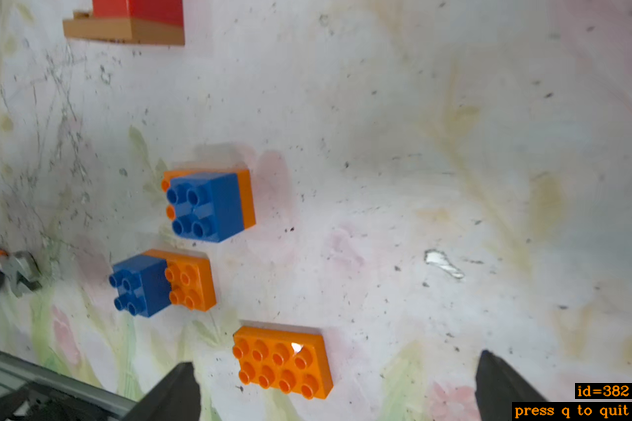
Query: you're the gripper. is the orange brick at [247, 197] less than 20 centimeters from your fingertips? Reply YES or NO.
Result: YES
